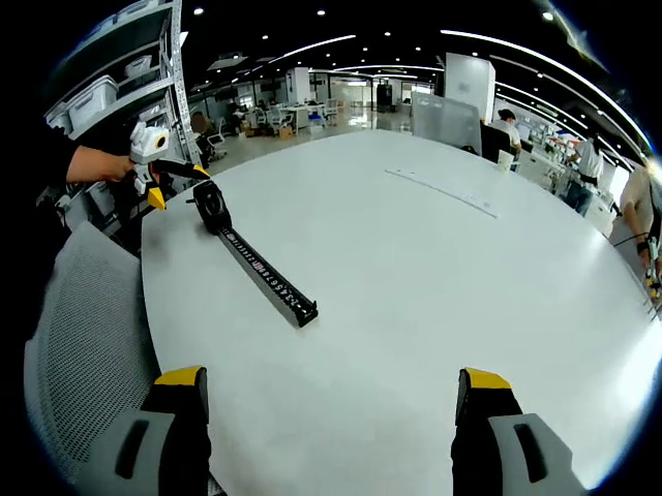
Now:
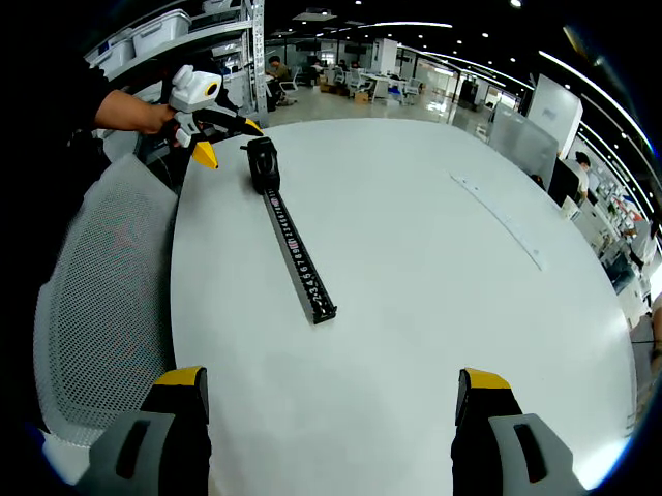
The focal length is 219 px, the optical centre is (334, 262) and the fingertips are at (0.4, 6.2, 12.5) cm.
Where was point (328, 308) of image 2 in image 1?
[308, 307]
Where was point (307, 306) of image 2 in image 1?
[287, 312]
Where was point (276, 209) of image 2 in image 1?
[234, 242]
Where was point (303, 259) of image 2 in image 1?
[271, 275]
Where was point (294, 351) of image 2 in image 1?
[286, 358]
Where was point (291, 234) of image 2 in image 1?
[253, 258]
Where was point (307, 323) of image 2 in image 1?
[292, 328]
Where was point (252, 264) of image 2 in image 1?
[224, 292]
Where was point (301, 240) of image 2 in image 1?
[264, 260]
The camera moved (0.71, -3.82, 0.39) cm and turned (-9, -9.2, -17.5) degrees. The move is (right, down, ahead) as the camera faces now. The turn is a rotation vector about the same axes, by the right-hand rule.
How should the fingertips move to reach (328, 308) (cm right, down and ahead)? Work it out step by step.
Same point in image 1: (308, 307)
Lens distortion: small
With the camera's turn undone = (308, 307) rotated by (9, 9.2, 17.5) degrees = (336, 268)
Parallax in y = 268 - 308 = -40 px
Pixels from centre = 268 - 262 = 6 px
Depth = (focal length * move down - pixels from centre * move ahead) / parallax = (219 * (-3.82) - 6 * 0.39) / (-40) = (-836.58 - 2.34) / (-40) = -838.92 / (-40) = 21.0 cm
Right of the camera = (x - centre x) * depth / focal length = (328 - 334) * 21.0 / 219 = -0.6 cm
Down from the camera = (y - centre y) * depth / focal length = (308 - 262) * 21.0 / 219 = 4.4 cm
Offset = (right, down, depth) - fingertips = (-0.6, 4.4, 21.0) - (0.4, 6.2, 12.5) = (-1.0, -1.8, 8.5) cm
Would closing now pinch that exact spot? no
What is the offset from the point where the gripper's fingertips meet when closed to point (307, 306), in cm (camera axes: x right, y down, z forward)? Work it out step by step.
Same point in image 1: (287, 312)
Lens distortion: small
With the camera's turn undone = (287, 312) rotated by (9, 9.2, 17.5) degrees = (316, 266)
Parallax in y = 266 - 306 = -40 px
Pixels from centre = 266 - 262 = 4 px
Depth = (focal length * move down - pixels from centre * move ahead) / parallax = (219 * (-3.82) - 4 * 0.39) / (-40) = (-836.58 - 1.56) / (-40) = -838.14 / (-40) = 21.0 cm
Right of the camera = (x - centre x) * depth / focal length = (307 - 334) * 21.0 / 219 = -2.6 cm
Down from the camera = (y - centre y) * depth / focal length = (306 - 262) * 21.0 / 219 = 4.2 cm
Offset = (right, down, depth) - fingertips = (-2.6, 4.2, 21.0) - (0.4, 6.2, 12.5) = (-3.0, -2.0, 8.5) cm
Would closing now pinch that exact spot? no
